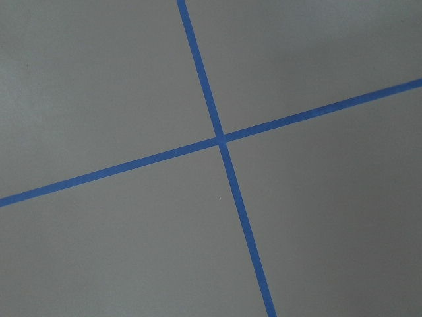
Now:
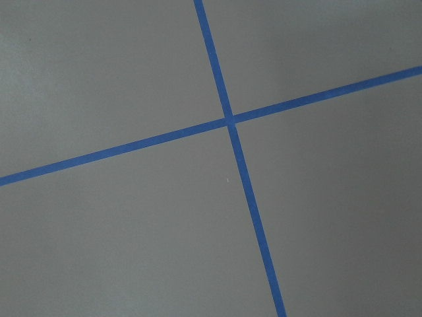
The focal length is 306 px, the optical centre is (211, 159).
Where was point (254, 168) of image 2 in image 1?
[246, 185]
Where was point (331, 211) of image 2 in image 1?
[323, 226]
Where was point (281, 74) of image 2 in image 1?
[269, 94]
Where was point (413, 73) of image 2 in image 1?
[399, 90]
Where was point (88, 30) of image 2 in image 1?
[82, 55]
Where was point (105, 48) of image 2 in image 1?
[99, 72]
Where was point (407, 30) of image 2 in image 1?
[392, 48]
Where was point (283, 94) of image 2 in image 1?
[272, 113]
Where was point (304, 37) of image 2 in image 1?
[292, 58]
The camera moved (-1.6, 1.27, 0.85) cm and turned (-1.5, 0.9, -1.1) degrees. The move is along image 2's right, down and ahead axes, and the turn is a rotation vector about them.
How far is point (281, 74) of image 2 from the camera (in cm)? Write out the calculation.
In image 1: (269, 94)
Lens distortion: small
Without the rotation = (269, 94) rotated by (1.5, -0.9, 1.1) degrees = (266, 87)
Shift in x = 266 − 281 = -15 px
Pixels from centre = 266 − 211 = 55 px
Depth = (focal length × move right − pixels from centre × move ahead) ÷ shift = (306 × (-1.6) − 55 × 0.85) ÷ (-15) = (-489.6 − 46.75) ÷ (-15) = -536.35 ÷ (-15) = 35.8 cm
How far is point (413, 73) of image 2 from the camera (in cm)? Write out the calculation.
In image 1: (399, 90)
Lens distortion: small
Without the rotation = (399, 90) rotated by (1.5, -0.9, 1.1) degrees = (395, 86)
Shift in x = 395 − 413 = -18 px
Pixels from centre = 395 − 211 = 184 px
Depth = (focal length × move right − pixels from centre × move ahead) ÷ shift = (306 × (-1.6) − 184 × 0.85) ÷ (-18) = (-489.6 − 156.4) ÷ (-18) = -646 ÷ (-18) = 35.9 cm
